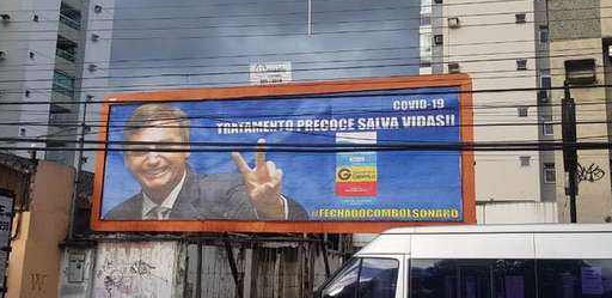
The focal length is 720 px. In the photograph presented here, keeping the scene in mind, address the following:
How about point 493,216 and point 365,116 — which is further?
point 493,216

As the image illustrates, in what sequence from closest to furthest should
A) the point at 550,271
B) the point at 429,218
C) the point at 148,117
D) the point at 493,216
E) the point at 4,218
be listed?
1. the point at 550,271
2. the point at 4,218
3. the point at 429,218
4. the point at 148,117
5. the point at 493,216

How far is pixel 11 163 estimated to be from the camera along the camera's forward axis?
18803mm

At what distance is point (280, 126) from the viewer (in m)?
18.3

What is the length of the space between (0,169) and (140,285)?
221 inches

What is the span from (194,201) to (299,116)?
136 inches

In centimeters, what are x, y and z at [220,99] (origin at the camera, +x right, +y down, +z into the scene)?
(-224, -129, 1892)

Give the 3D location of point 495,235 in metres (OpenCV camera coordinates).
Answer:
(2.39, 1.09, 8.96)

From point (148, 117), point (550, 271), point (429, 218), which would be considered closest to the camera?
point (550, 271)

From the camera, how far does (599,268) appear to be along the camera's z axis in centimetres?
841

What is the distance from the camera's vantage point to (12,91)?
48.3 meters

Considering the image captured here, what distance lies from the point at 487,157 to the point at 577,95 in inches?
792

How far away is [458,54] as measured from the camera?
39.7 metres

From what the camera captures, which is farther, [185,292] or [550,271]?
[185,292]

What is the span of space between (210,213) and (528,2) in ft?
92.9

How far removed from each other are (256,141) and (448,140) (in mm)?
4909

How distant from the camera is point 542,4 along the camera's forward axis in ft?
130

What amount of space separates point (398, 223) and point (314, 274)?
109 inches

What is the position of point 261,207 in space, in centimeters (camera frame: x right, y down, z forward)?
(-111, 145, 1786)

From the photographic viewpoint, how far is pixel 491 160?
38.6 meters

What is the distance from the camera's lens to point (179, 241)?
17.3 m

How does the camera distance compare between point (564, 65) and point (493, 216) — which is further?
point (493, 216)

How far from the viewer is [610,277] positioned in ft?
27.4
